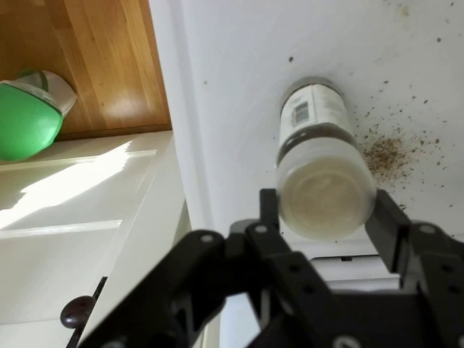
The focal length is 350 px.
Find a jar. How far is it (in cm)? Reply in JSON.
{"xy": [323, 162], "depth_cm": 15.4}
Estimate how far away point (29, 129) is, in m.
1.089
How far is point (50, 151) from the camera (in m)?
1.310
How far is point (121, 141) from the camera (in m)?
1.299
